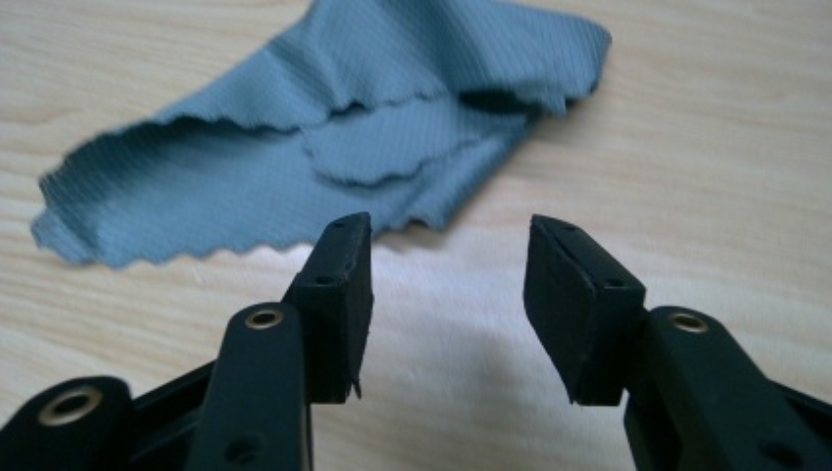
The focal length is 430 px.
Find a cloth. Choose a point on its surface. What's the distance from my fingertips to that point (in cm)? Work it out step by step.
Where the fingertips would meet: pixel (449, 260), depth ~ 11.2 cm
Cloth: pixel (324, 148), depth ~ 16.5 cm
Ahead = object depth - fingertip depth = 16.5 - 11.2 = 5.3 cm
Right of the fingertips ~ -4.4 cm
Down from the fingertips ~ -4.0 cm
Total distance = sqrt(ahead**2 + right**2 + down**2) = sqrt(5.3**2 + (-4.4)**2 + (-4.0)**2) = 8.0 cm
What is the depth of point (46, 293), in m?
0.135
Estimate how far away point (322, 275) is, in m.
0.075
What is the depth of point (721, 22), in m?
0.204
